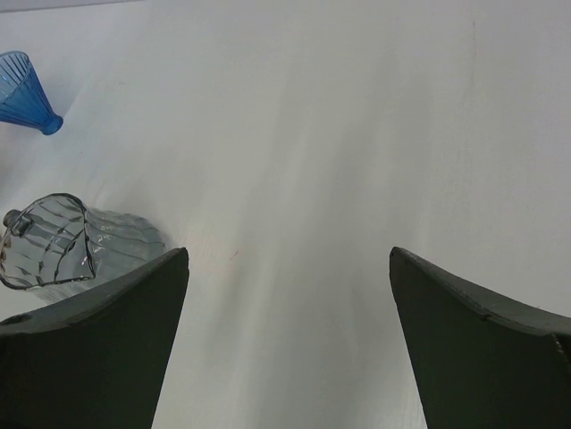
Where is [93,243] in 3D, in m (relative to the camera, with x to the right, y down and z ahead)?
(-0.136, 0.021, 0.246)

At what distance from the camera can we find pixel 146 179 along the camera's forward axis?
38.0cm

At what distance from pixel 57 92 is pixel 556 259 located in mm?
612

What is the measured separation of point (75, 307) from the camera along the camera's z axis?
0.085 meters

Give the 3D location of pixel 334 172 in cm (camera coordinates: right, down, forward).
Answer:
(4.6, -3.9, 32.5)

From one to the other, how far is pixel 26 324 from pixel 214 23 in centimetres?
49.7

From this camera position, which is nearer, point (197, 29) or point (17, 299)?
point (17, 299)

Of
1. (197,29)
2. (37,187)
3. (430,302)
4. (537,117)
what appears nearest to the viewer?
(430,302)

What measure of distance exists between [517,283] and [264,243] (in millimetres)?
197

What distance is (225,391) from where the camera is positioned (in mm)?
263

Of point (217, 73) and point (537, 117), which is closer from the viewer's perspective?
point (537, 117)

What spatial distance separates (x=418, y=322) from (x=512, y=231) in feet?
0.649

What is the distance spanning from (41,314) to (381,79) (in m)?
0.361

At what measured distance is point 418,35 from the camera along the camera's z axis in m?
0.377

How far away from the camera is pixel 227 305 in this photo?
29.3 cm

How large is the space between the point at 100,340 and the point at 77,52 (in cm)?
59.4

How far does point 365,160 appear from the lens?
12.69 inches

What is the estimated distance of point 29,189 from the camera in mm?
419

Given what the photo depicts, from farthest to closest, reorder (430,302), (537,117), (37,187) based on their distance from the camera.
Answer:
(37,187)
(537,117)
(430,302)

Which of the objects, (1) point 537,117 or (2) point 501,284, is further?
(1) point 537,117

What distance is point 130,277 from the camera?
10.7 cm

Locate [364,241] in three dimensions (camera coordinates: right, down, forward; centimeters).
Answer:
(6.5, 2.3, 28.8)

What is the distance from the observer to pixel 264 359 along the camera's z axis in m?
0.267
